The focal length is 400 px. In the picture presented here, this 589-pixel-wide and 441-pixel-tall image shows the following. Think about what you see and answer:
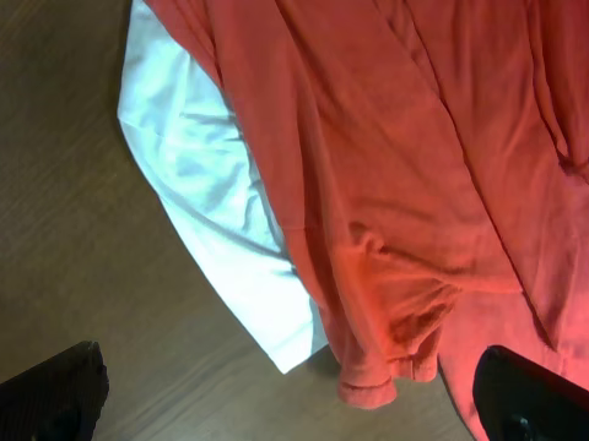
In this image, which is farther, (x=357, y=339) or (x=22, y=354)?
(x=22, y=354)

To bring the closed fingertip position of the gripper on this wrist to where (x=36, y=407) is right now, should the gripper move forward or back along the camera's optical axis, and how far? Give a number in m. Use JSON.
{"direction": "back", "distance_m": 0.025}

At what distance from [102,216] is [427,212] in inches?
8.85

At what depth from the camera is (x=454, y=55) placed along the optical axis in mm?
247

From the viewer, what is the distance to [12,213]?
0.281 meters

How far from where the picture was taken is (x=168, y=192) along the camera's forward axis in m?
0.268

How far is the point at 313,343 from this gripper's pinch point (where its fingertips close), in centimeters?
21.3

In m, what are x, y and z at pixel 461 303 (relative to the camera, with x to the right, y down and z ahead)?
(0.117, 0.058, 0.279)

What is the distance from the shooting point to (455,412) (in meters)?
0.316

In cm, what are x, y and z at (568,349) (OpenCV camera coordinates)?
(20.0, 9.5, 29.1)

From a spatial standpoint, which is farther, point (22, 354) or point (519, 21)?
point (22, 354)

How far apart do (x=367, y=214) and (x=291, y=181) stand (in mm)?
55

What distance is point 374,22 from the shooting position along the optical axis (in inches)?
9.50

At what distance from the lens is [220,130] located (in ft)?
0.853

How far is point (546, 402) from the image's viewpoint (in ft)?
0.231

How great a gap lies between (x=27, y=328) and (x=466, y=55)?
0.368 m

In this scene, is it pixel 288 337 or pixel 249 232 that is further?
pixel 288 337

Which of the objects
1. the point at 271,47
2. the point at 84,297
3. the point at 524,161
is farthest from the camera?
the point at 84,297

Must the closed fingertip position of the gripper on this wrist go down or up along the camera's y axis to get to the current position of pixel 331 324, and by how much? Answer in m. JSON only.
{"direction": "down", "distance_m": 0.039}

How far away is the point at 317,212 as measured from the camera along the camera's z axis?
256 mm

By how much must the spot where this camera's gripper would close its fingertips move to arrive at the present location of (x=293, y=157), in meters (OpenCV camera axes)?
(0.001, -0.074, 0.155)

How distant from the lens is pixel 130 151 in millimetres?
269

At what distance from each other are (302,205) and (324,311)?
0.080 metres

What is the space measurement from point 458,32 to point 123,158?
0.231 m

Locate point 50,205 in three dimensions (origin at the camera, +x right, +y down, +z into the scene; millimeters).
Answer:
(-173, -11, 279)

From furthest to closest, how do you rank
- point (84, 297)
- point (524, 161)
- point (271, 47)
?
point (84, 297) → point (524, 161) → point (271, 47)

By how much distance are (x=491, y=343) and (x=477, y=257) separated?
0.069 m
